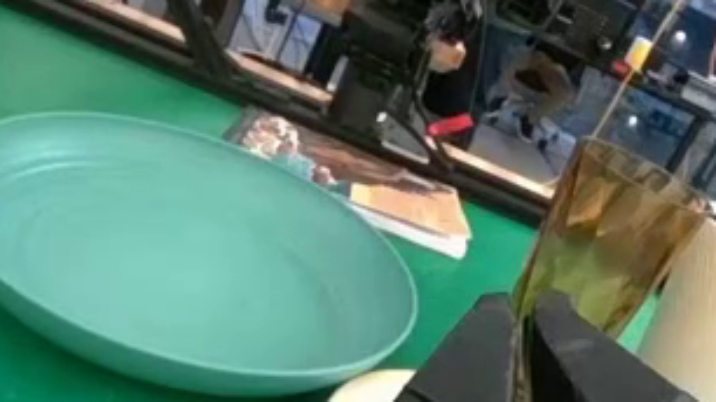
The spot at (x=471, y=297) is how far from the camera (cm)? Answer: About 61 centimeters from the camera.
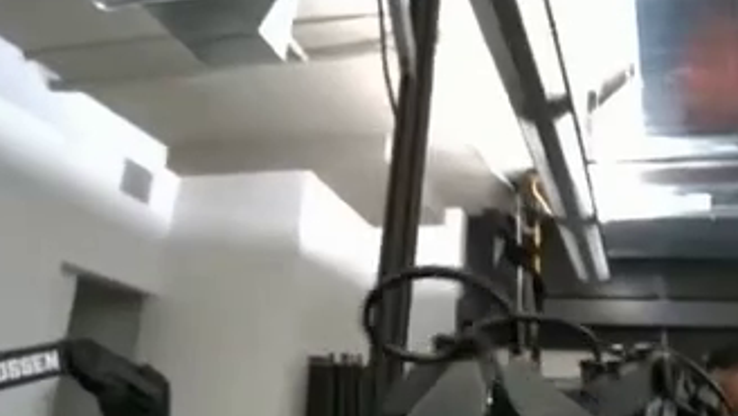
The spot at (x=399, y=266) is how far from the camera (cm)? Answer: About 101 centimeters from the camera.
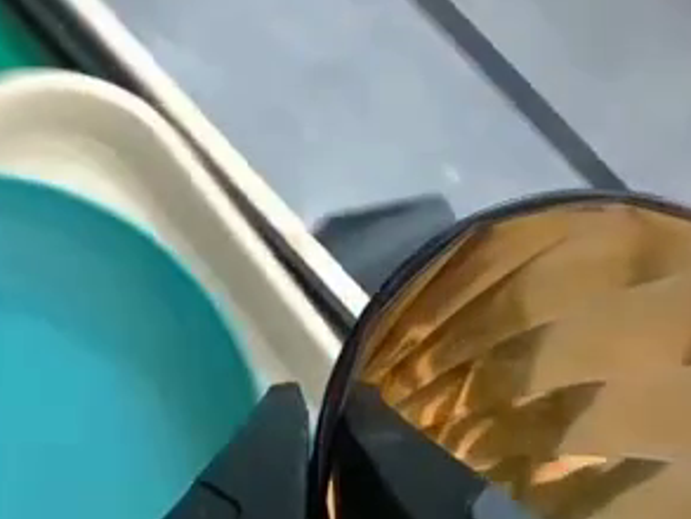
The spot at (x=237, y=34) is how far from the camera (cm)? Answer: About 152 centimeters from the camera.
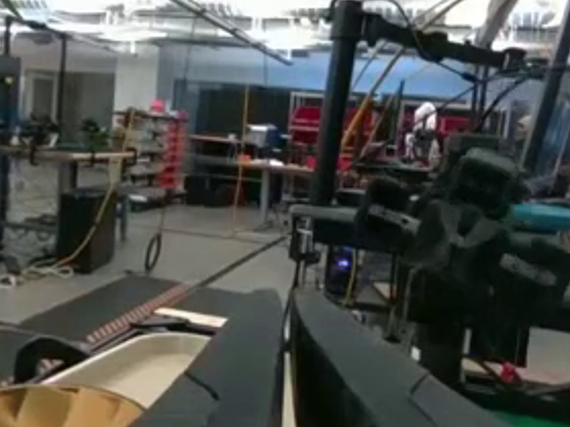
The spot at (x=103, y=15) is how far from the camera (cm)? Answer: About 604 centimeters from the camera.
